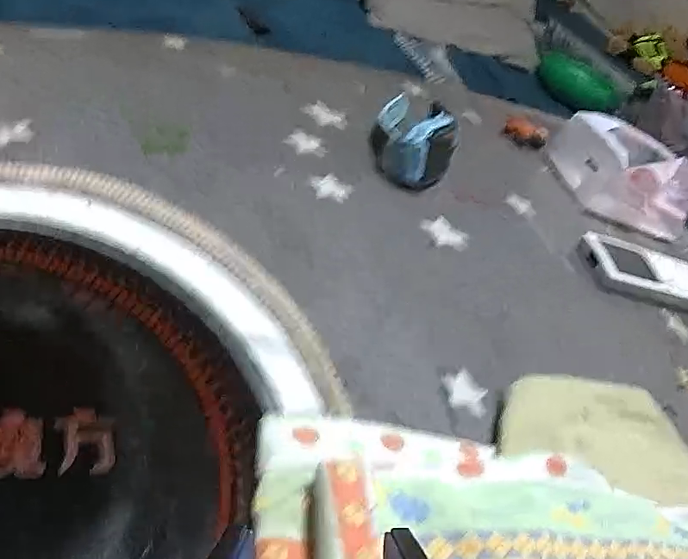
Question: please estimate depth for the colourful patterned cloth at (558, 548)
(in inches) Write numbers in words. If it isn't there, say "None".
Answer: Eight inches

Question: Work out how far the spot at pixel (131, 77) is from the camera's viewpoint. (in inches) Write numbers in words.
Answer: Fifteen inches

